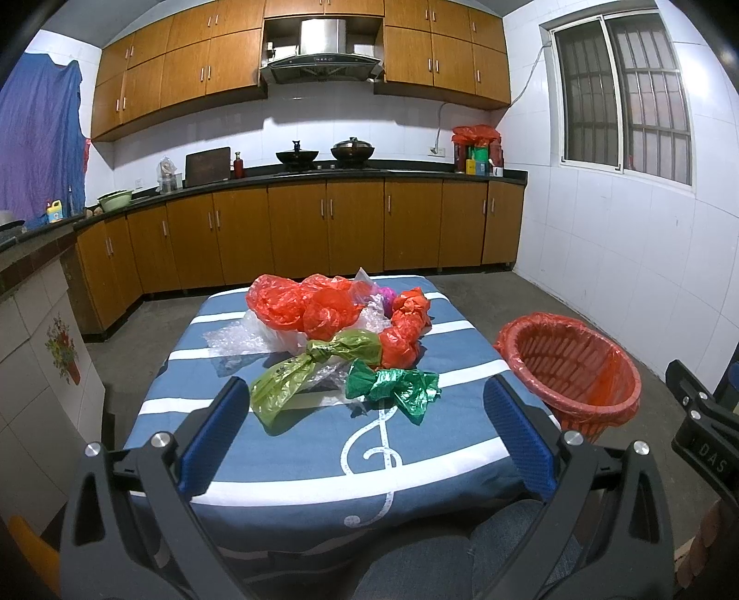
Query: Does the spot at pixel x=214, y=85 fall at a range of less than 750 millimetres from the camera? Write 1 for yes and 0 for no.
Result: 0
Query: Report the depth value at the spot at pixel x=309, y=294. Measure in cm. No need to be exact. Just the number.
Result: 39
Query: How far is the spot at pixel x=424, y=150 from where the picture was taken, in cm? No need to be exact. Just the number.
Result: 218
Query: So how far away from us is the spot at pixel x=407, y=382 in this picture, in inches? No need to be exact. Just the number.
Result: 13
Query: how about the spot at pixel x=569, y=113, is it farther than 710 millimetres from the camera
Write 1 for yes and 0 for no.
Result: 1
